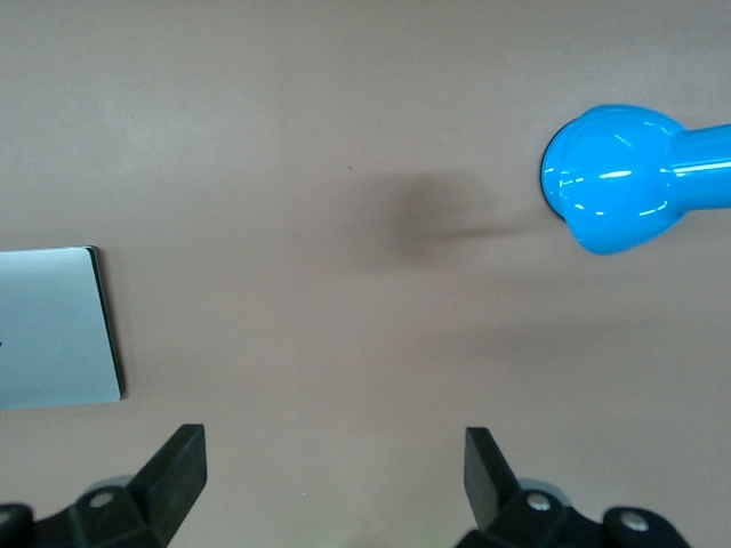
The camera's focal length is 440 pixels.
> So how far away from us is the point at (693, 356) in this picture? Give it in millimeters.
615 millimeters.
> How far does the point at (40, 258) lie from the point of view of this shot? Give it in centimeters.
It's about 54.8 centimeters away.
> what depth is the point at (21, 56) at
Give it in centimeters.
Maybe 51.1 centimeters.
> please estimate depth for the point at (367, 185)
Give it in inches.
About 21.8 inches from the camera.
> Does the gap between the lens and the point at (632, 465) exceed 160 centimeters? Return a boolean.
False
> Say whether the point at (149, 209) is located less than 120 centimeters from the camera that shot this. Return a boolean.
True
